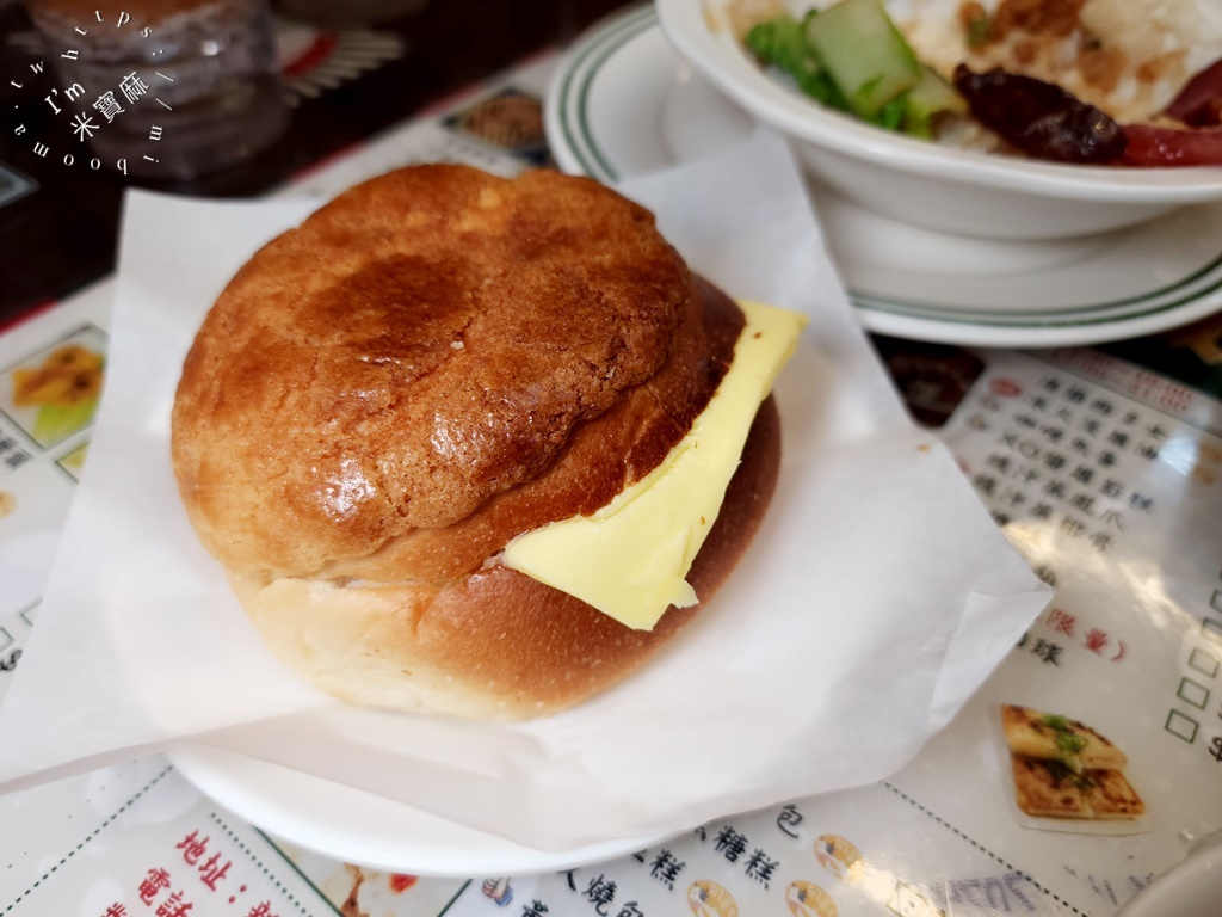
**Question:** Estimate the real-world distance between the cracked bun crust @ x=451, y=435 and the white ceramic plate @ x=370, y=823.
**Answer:** approx. 0.068 metres

**Question:** Tell me the distance between the camera and the white ceramic plate @ x=370, y=823.
**Answer:** approx. 0.191 metres

**Question:** Estimate the camera's range to the thick butter slice @ x=666, y=498.
**Answer:** approx. 0.205 metres

